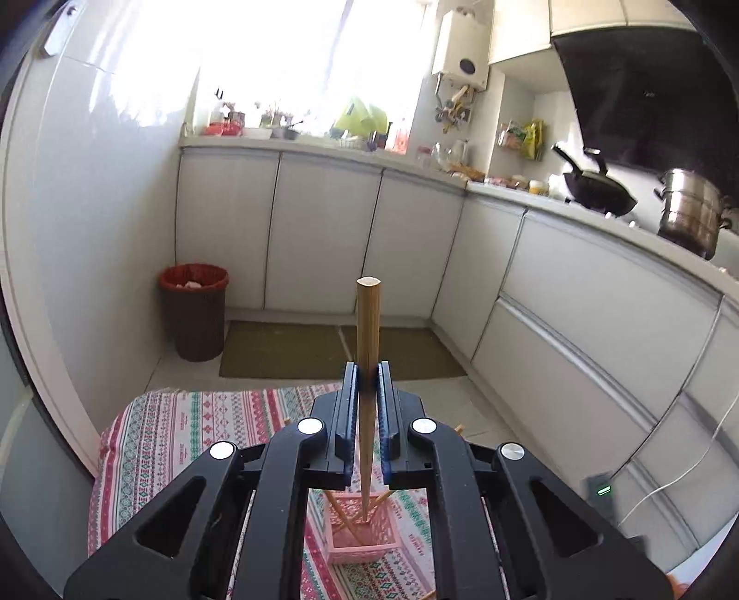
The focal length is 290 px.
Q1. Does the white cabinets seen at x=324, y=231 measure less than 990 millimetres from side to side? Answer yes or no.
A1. yes

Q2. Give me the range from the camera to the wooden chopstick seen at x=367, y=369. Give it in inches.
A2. approx. 4 inches

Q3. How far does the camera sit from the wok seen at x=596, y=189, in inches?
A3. approx. 28 inches

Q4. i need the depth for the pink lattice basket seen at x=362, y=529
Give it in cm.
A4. approx. 30 centimetres

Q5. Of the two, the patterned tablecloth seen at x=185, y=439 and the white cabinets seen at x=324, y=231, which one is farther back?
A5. the white cabinets

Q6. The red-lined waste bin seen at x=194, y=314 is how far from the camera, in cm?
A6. approx. 82 centimetres

